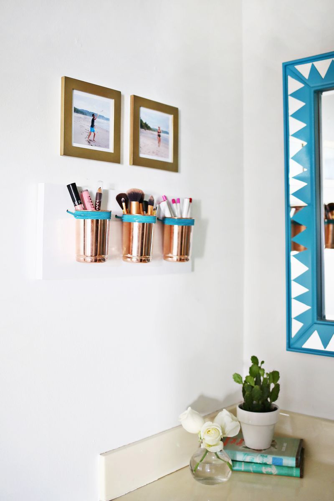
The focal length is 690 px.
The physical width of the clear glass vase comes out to 9cm.
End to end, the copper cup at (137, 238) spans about 9cm.
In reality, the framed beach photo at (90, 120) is 15cm wide.
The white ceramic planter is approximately 8cm in width.
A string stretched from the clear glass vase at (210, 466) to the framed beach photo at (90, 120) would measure 72cm.
